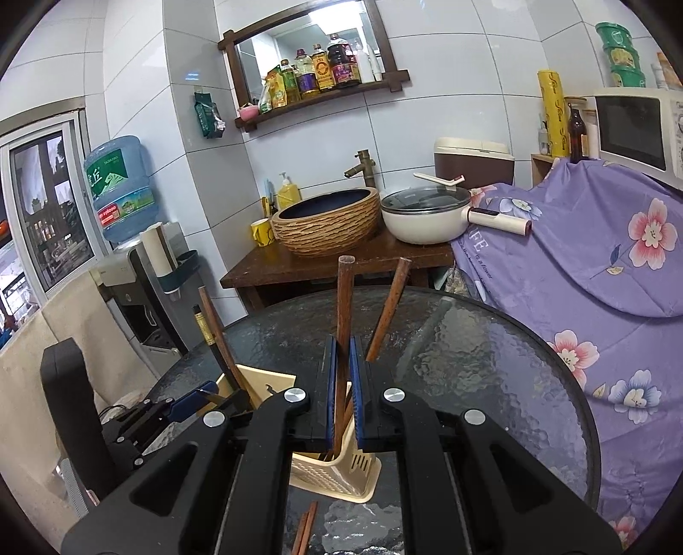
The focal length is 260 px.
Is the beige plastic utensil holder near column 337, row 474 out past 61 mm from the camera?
Yes.
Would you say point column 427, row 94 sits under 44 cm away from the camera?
No.
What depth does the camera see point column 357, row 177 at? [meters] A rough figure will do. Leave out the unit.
1.07
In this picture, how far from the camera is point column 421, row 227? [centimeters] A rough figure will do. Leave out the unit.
68
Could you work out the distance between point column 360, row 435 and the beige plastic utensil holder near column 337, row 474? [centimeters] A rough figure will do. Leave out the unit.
13
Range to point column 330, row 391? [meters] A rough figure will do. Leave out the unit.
0.08
